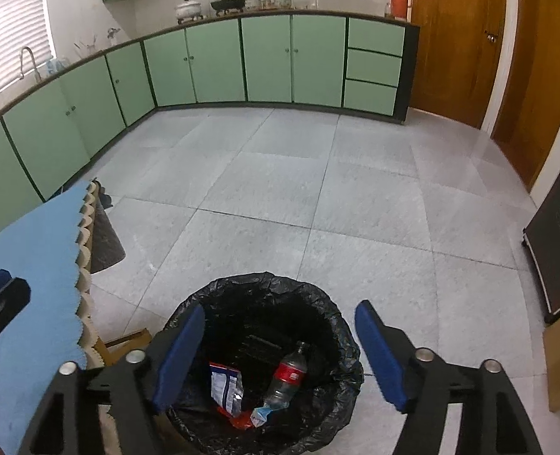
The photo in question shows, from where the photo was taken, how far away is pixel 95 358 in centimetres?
18.1

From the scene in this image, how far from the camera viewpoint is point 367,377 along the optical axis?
58.5 centimetres

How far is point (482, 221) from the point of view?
964mm

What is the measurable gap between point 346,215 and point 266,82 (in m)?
1.279

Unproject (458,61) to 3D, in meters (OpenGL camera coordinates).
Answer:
(1.560, 1.479, -1.478)

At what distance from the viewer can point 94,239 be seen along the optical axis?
45.3cm

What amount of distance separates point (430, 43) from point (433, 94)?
0.496m

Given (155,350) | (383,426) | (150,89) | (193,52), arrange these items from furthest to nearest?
(150,89) > (193,52) > (383,426) > (155,350)

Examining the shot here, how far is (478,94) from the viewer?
5.252ft

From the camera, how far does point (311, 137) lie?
147.4 cm

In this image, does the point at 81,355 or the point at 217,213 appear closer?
the point at 81,355

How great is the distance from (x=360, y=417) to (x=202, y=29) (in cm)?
232.1

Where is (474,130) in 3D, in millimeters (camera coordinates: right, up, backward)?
(1781, 909, -1720)

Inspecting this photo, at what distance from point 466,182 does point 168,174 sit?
1686 mm

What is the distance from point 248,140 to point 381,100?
3.183 ft

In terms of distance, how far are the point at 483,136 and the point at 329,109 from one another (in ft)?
4.893

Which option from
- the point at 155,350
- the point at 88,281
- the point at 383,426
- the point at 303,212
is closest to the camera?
the point at 155,350

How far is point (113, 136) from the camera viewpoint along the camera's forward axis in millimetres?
1630

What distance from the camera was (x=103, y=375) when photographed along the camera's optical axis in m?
0.064

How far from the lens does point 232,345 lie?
482 mm

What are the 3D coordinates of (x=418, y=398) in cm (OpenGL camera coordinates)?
(4.4, -5.3, -5.8)

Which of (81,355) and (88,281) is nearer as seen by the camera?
(81,355)

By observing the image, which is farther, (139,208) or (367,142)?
(367,142)
